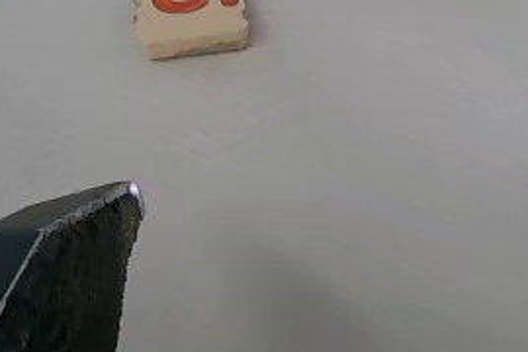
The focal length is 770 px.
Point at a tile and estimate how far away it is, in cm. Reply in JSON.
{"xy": [188, 0], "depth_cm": 18.9}
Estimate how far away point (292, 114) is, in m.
0.17
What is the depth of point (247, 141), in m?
0.16
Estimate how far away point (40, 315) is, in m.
0.07
